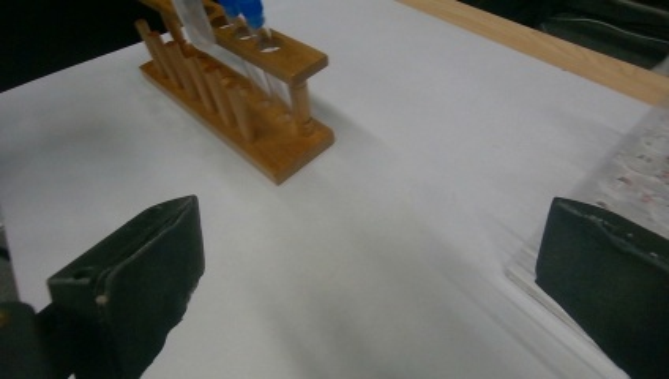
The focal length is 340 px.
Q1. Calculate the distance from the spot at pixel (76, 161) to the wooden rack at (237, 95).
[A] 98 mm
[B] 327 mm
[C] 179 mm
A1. C

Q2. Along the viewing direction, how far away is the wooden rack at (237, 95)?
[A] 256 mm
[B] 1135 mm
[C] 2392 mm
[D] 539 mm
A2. A

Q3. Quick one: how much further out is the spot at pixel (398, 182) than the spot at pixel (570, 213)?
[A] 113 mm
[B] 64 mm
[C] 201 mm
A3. C

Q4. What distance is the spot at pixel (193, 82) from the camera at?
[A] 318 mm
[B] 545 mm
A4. A

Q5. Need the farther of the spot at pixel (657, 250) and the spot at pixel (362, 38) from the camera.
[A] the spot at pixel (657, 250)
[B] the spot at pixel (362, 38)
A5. B

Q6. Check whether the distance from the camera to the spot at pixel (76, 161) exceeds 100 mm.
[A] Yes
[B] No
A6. A

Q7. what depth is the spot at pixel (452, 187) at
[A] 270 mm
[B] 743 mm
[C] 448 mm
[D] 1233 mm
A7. A

